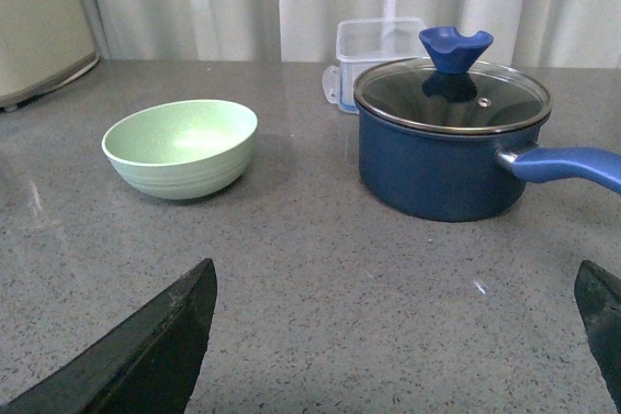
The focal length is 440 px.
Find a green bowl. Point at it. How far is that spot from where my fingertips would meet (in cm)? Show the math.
Where the fingertips would meet: pixel (385, 271), depth ≈ 10.0 cm
Green bowl: pixel (181, 147), depth ≈ 44.4 cm
Ahead = object depth − fingertip depth = 44.4 − 10.0 = 34.4 cm
Right of the fingertips ≈ -18.1 cm
Down from the fingertips ≈ -4.9 cm
Distance = √(ahead² + right² + down²) = √(34.4² + (-18.1)² + (-4.9)²) = 39.2 cm
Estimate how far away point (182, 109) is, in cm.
44.5
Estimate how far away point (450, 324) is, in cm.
27.1
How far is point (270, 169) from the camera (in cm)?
43.4
